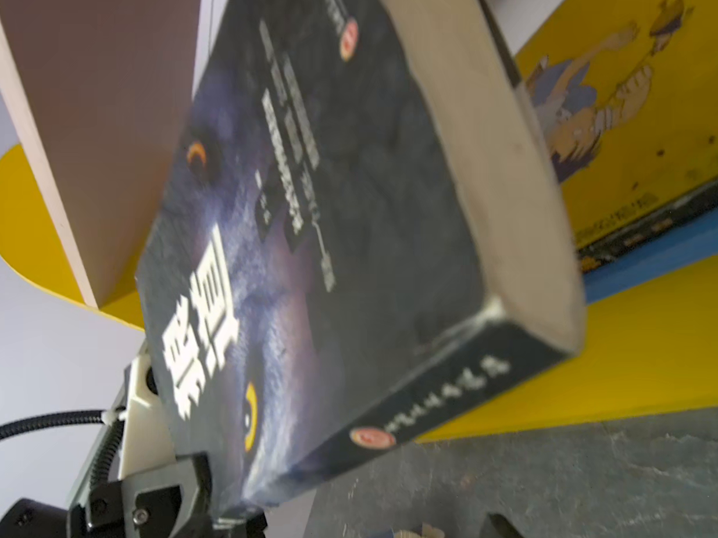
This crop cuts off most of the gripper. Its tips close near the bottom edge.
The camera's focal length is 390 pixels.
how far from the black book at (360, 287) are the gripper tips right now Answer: Around 5.9 centimeters.
